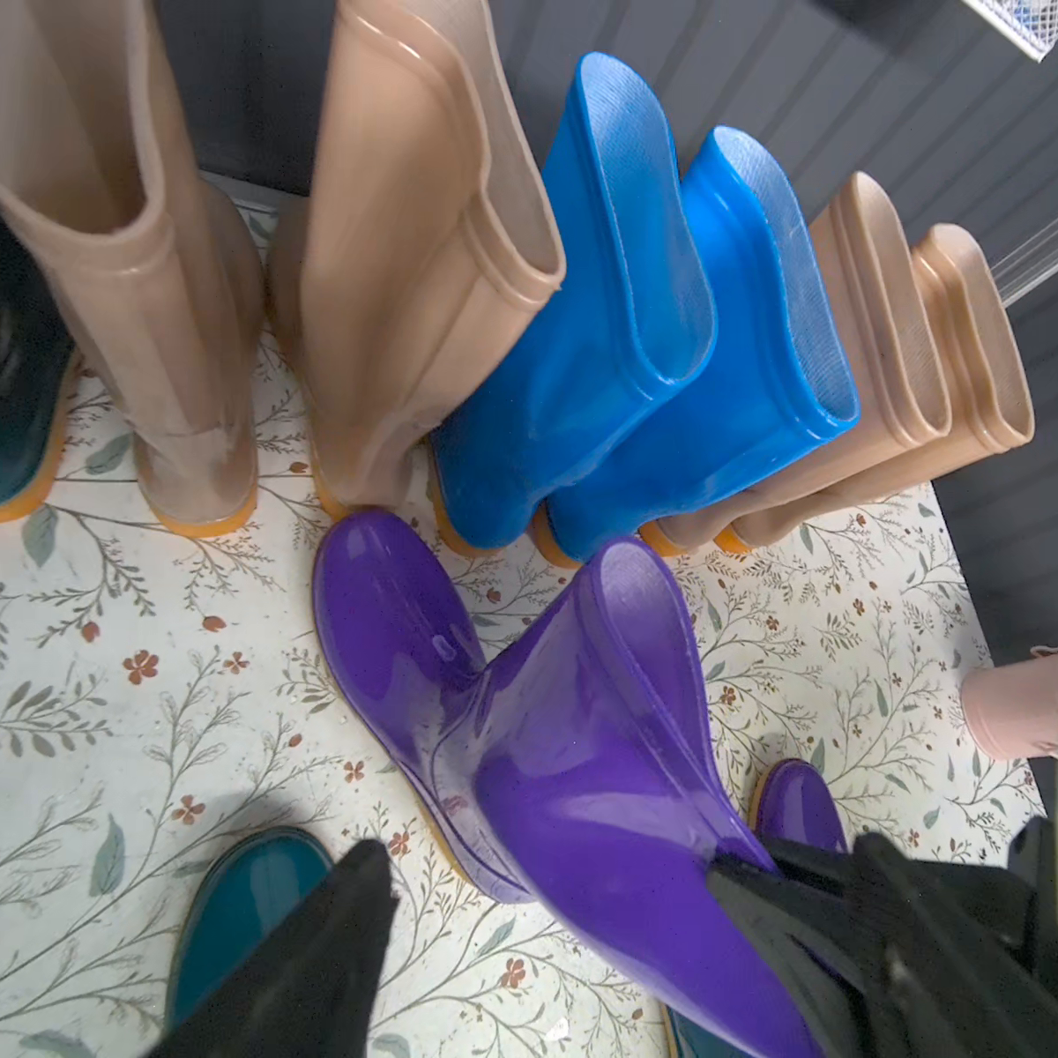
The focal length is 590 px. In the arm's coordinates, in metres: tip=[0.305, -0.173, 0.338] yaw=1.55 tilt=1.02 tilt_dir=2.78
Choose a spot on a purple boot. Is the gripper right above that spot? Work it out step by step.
Purple boot: pixel (584, 791)
Spot straight below the gripper: (357, 848)
Error right in the picture ≈ 0.034 m
Error up in the picture ≈ 0.016 m
Picture right, in the arm's axes = (cos(yaw), sin(yaw)) = (cos(1.55), sin(1.55)) = (0.021, 1.000)
Picture up, in the arm's axes = (-sin(yaw), cos(yaw)) = (-1.000, 0.021)
Move = error right · picture right + error up · picture up = 0.034 · (0.021, 1.000) + 0.016 · (-1.000, 0.021) = (-0.015, 0.034) m
Target = tip + move = (0.305, -0.173) + (-0.015, 0.034) = (0.290, -0.139) m
Distance to move = √((-0.015)² + 0.034²) = 0.037 m
Lined up (within 0.02 m)? 0.037 ≥ 0.02, so no
